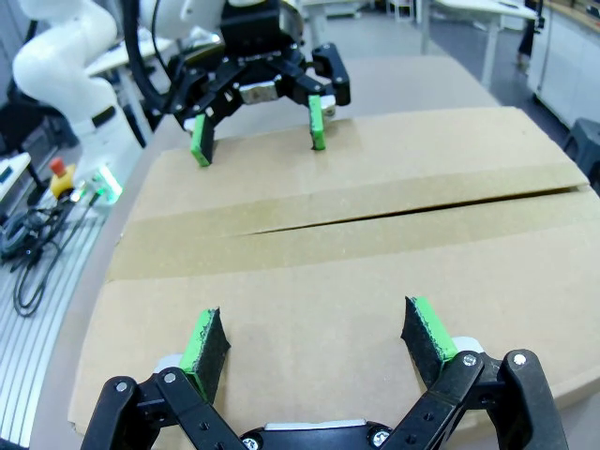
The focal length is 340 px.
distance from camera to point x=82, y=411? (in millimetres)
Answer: approx. 125 mm
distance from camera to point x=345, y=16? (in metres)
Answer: approx. 3.701 m
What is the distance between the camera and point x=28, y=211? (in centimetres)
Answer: approx. 61.2 cm
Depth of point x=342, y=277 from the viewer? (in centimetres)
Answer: approx. 16.2 cm
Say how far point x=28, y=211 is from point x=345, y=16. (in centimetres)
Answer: approx. 426.5 cm
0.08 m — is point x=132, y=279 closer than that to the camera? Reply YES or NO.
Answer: NO
